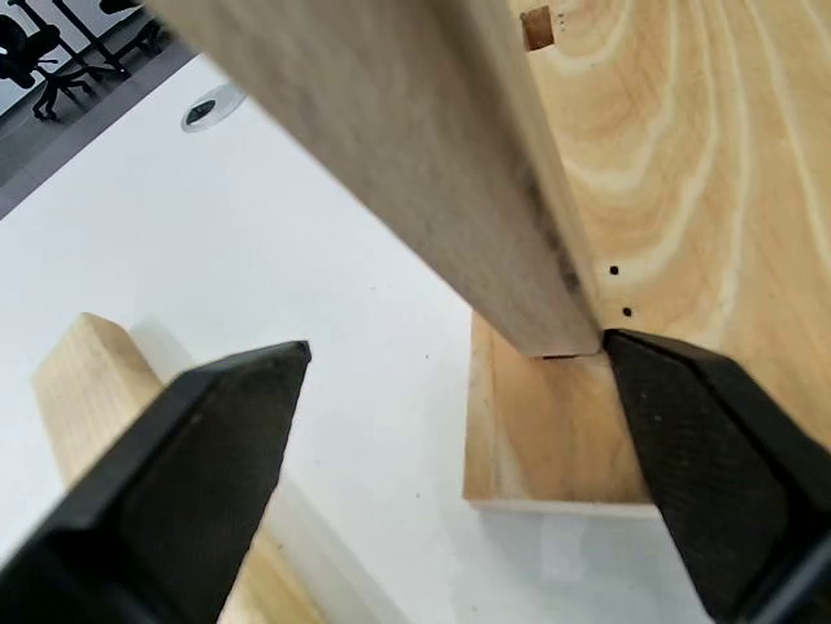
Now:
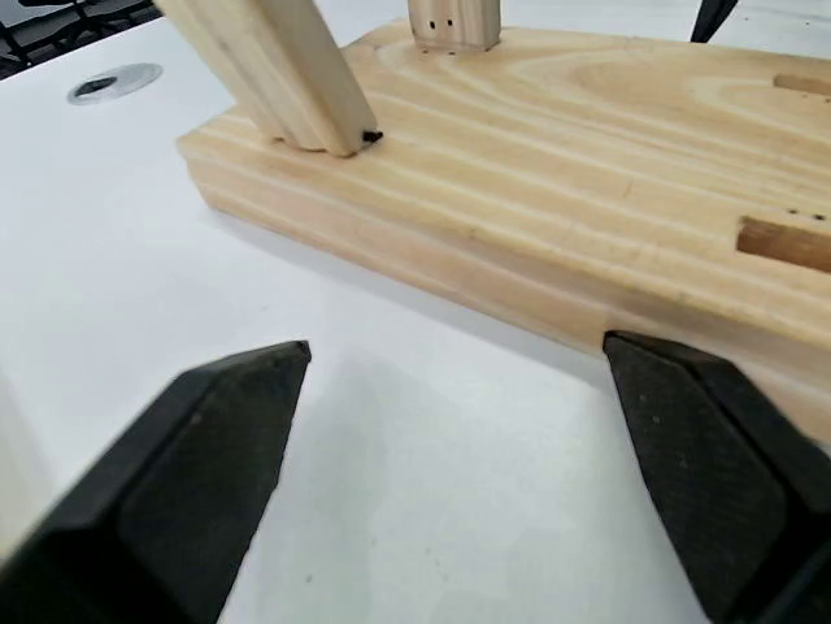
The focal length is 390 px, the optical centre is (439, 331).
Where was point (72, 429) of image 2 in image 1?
hidden
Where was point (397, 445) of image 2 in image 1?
[464, 389]
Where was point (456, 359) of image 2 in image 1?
hidden
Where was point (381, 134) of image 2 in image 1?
moved
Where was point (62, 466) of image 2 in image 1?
hidden
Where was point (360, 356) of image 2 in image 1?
[430, 321]
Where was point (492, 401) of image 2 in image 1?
hidden
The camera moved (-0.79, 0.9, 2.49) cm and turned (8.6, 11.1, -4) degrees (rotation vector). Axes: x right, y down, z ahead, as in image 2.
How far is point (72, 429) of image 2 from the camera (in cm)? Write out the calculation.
Same point in image 1: hidden, so can't triangulate
Depth ≈ 10.8 cm
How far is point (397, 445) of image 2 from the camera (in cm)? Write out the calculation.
Same point in image 1: (464, 389)
Lens distortion: small
Corrected for the turn = (464, 389) rotated by (-8.6, -11.1, 4) degrees = (381, 450)
Shift in x = 381 − 397 = -16 px
Pixels from centre = 381 − 439 = -58 px
Depth = (focal length × move right − pixels from centre × move ahead) ÷ shift = (390 × (-0.79) − (-58) × 2.49) ÷ (-16) = (-308.1 − (-144.42)) ÷ (-16) = -163.68 ÷ (-16) = 10.2 cm
